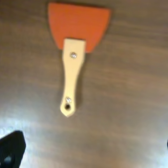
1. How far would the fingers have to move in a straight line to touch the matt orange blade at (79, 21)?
20.0 centimeters
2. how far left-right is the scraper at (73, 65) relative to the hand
3.9 centimeters to the left
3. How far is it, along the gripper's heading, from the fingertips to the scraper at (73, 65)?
16.6 centimeters
